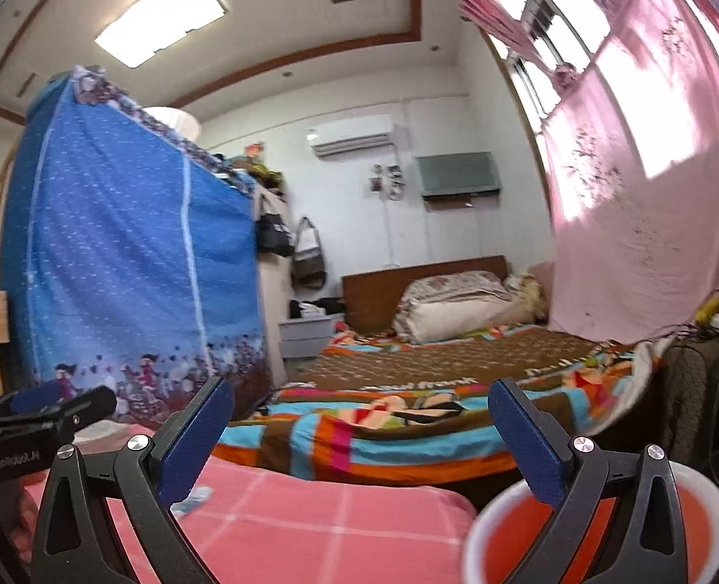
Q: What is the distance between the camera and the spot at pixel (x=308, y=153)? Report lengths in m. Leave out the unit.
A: 2.74
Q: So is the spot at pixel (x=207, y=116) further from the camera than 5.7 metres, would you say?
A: no
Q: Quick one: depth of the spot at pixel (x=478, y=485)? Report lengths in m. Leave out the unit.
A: 0.46
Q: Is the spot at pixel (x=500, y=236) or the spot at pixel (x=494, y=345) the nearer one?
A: spot at pixel (x=494, y=345)
